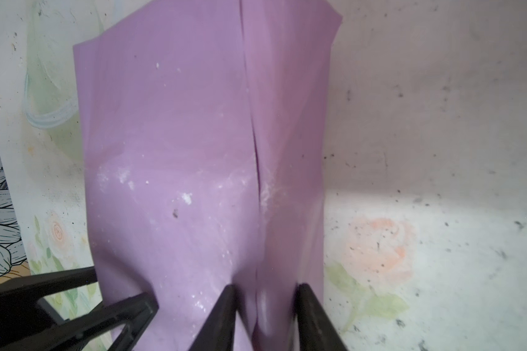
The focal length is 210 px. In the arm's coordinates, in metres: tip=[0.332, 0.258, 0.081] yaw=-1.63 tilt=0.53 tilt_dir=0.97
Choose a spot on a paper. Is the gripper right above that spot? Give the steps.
Paper: pixel (203, 78)
Going straight down, the gripper lands at: (264, 296)
Error right in the image: about -0.023 m
Error up in the image: about 0.089 m
Image right, in the arm's axes = (cos(yaw), sin(yaw)) = (cos(-1.63), sin(-1.63)) = (-0.059, -0.998)
Image up, in the arm's axes = (-sin(yaw), cos(yaw)) = (0.998, -0.059)
Move = error right * image right + error up * image up = -0.023 * (-0.059, -0.998) + 0.089 * (0.998, -0.059) = (0.090, 0.018) m
Goal = tip + move = (0.332, 0.258) + (0.090, 0.018) = (0.422, 0.276) m
Distance to move = sqrt(0.090^2 + 0.018^2) = 0.092 m
Lined up (within 0.02 m)? 0.092 >= 0.02, so no
